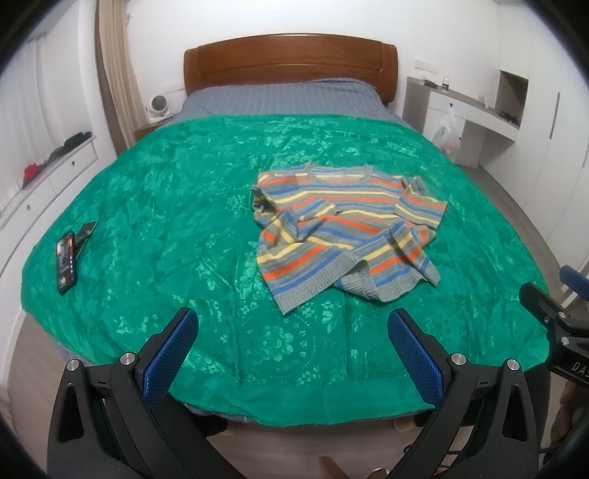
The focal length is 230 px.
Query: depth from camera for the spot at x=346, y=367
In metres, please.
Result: 0.249 metres.
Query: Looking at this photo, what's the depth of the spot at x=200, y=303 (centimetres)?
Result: 30.4 centimetres.
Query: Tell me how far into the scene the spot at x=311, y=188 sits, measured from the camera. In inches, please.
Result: 20.4 inches.
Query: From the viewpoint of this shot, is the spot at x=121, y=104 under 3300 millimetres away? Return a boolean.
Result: True
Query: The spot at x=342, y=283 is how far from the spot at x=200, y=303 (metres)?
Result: 0.205 metres.
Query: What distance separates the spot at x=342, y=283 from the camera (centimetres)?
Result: 30.7 centimetres.
